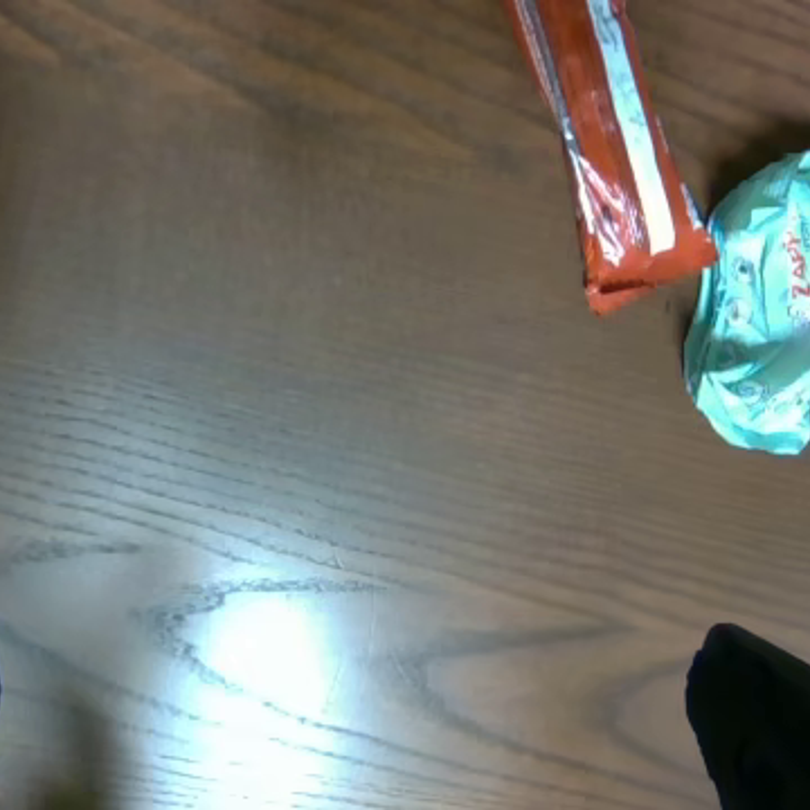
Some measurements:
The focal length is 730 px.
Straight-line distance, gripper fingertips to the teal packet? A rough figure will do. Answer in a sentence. From the fingertips, the distance to the teal packet comes to 10 inches.
